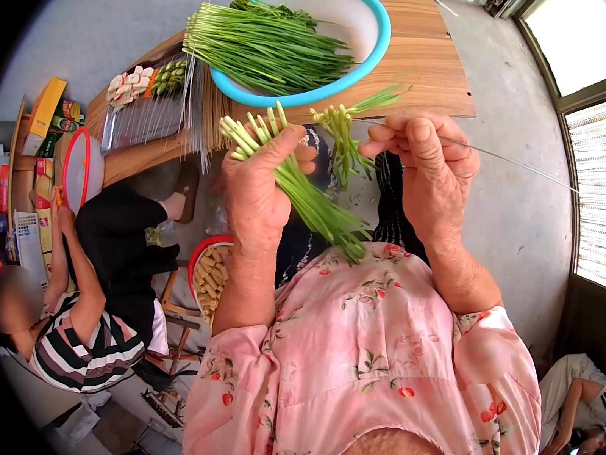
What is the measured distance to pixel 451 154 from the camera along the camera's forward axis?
139mm

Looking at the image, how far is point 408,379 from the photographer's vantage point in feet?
0.567

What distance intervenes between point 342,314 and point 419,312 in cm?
9.0

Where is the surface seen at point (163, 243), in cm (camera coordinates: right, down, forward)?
(-65.5, 7.5, 94.9)

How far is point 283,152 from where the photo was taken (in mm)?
204

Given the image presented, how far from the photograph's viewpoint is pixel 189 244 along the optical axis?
36.58 inches

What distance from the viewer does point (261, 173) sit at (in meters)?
0.199

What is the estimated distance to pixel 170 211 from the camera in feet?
2.558

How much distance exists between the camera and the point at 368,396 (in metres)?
0.168

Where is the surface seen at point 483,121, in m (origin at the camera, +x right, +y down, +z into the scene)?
(0.656, -0.398, 0.603)

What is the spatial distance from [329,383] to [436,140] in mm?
221

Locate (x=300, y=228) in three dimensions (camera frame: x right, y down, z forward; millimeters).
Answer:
(-4, 2, 369)

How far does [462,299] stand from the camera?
222 mm

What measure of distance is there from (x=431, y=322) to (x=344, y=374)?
0.358 ft

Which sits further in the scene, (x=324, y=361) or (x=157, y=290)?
(x=157, y=290)

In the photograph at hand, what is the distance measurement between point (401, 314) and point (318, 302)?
0.102m

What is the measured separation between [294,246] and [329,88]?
0.857 ft

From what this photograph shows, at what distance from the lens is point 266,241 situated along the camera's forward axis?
0.230m

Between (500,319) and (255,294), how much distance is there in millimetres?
296
